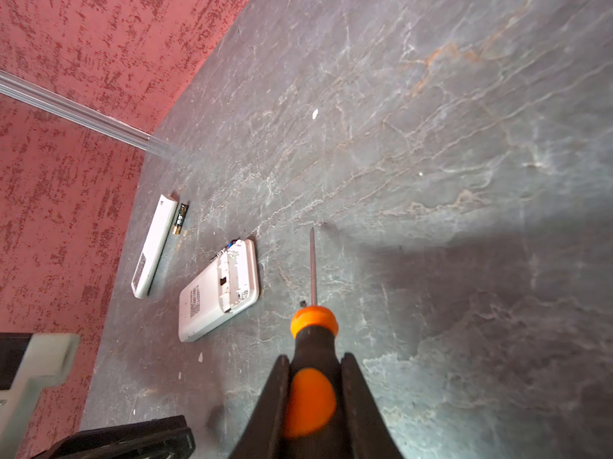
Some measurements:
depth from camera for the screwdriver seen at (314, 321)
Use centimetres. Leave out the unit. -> 9.2
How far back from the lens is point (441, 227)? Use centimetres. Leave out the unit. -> 12.4
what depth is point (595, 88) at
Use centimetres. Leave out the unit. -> 9.4
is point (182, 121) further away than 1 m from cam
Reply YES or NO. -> NO.
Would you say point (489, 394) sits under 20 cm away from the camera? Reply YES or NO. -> YES.
